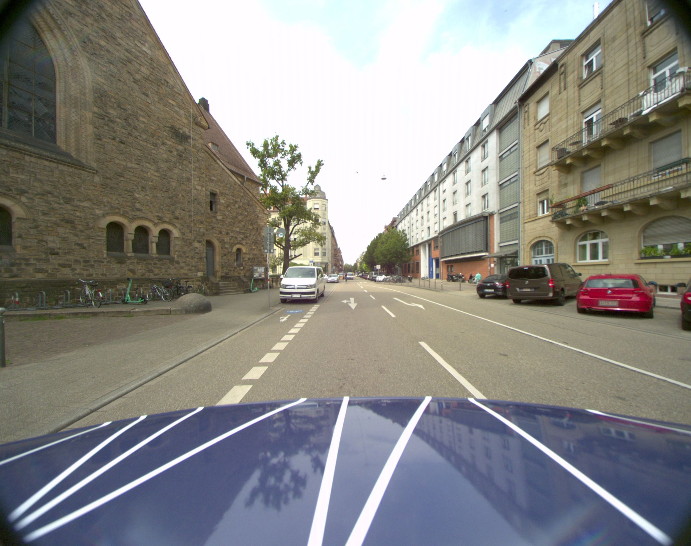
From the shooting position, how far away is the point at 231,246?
59.1ft

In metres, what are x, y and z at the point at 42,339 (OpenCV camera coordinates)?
(-7.14, 1.49, 5.69)

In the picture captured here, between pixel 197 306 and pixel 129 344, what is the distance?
3318 millimetres

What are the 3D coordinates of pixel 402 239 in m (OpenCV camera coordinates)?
(11.95, -7.80, 51.80)

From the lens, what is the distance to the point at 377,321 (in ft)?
27.3

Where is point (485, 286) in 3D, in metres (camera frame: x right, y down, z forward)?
(8.00, 0.61, 14.05)

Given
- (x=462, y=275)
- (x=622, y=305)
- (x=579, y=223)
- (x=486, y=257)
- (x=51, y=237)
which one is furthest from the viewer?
(x=462, y=275)

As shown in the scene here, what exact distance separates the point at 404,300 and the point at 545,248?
41.1 feet

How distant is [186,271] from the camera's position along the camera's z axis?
14079mm

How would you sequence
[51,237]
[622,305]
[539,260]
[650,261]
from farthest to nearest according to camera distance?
[539,260] > [650,261] > [51,237] > [622,305]

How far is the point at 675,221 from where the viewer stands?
1064 cm

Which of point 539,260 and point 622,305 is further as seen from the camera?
point 539,260

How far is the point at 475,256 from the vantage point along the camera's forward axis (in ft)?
87.2

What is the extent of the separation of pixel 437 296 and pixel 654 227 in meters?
10.7

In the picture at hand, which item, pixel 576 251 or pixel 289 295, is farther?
pixel 576 251

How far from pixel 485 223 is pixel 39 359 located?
97.1ft

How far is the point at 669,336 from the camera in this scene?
6339 mm

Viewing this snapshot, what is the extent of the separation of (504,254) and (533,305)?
10836mm

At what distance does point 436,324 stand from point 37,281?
1461 cm

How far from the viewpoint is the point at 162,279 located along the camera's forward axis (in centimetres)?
1293

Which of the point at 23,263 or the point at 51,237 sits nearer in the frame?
the point at 23,263

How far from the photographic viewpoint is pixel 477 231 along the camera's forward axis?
26256mm

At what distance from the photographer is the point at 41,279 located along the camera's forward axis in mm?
9210
